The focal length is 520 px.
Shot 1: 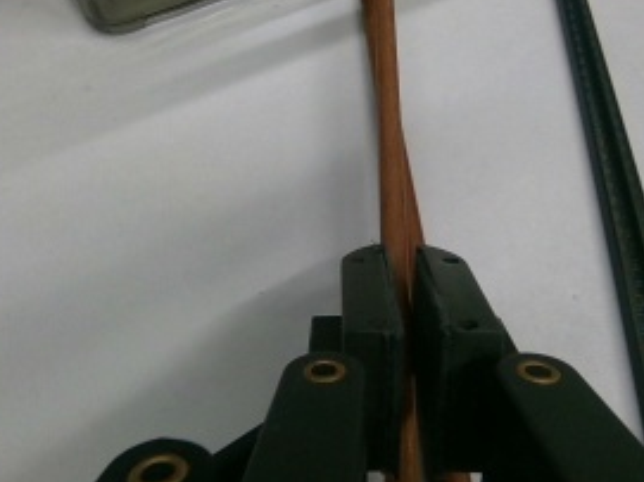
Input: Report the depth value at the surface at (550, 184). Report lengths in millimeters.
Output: 147 millimeters
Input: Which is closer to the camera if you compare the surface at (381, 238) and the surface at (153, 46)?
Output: the surface at (381, 238)
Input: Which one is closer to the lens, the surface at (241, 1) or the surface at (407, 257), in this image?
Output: the surface at (407, 257)
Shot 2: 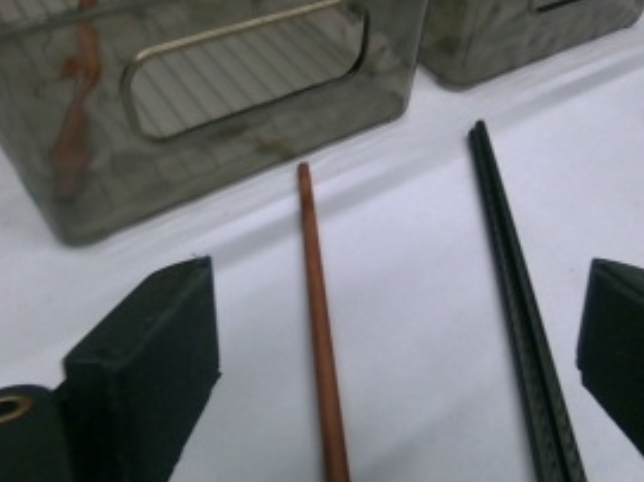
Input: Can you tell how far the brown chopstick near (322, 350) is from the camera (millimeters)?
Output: 159 millimeters
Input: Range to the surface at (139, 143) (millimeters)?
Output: 161 millimeters
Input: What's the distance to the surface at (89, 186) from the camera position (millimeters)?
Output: 162 millimeters
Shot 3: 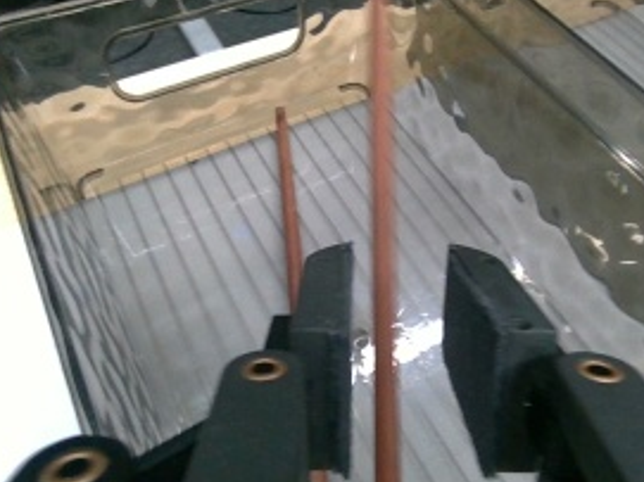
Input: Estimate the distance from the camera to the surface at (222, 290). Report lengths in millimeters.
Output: 205 millimeters
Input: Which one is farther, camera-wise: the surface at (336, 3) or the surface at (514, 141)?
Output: the surface at (336, 3)
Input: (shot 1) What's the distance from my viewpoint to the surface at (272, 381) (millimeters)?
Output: 119 millimeters
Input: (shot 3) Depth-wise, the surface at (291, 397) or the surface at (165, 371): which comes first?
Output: the surface at (291, 397)
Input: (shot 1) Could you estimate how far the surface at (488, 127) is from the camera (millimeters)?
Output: 154 millimeters
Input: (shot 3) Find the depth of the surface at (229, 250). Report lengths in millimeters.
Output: 215 millimeters
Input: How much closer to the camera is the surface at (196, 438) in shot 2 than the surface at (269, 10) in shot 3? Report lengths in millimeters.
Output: 83 millimeters
